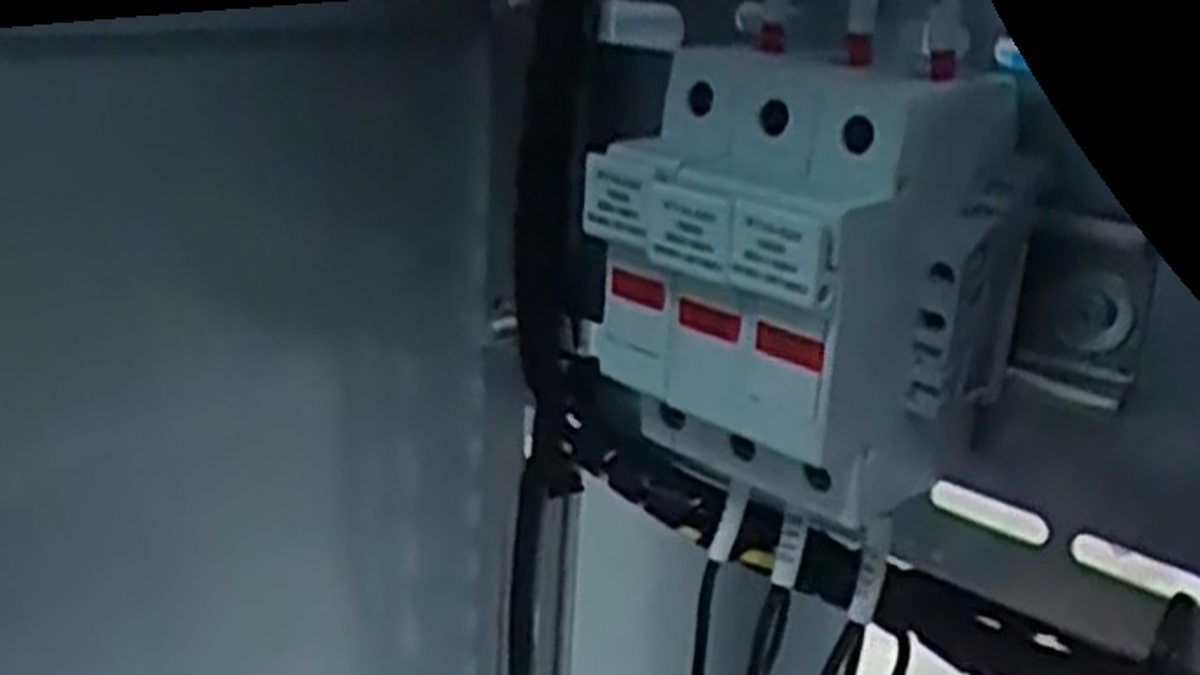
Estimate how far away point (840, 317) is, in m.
0.21
